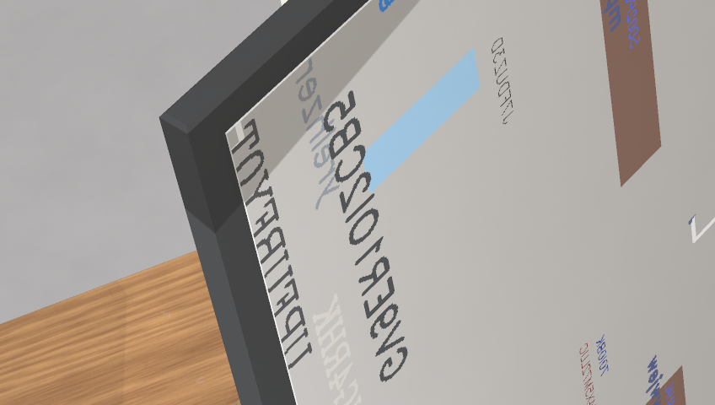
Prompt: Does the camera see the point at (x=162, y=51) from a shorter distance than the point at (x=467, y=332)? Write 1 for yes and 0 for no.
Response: 0

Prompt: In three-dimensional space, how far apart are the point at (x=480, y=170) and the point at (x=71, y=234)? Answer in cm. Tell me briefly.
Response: Best guess: 154.5 centimeters.

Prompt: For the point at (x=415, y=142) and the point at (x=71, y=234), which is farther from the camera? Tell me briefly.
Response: Farther: the point at (x=71, y=234)

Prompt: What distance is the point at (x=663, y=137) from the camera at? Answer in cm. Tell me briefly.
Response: Looks like 73.4 centimeters.

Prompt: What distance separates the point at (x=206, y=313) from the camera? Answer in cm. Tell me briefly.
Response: 114.9 centimeters from the camera.

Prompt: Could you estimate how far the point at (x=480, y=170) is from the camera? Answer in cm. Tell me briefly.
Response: About 67.1 centimeters from the camera.

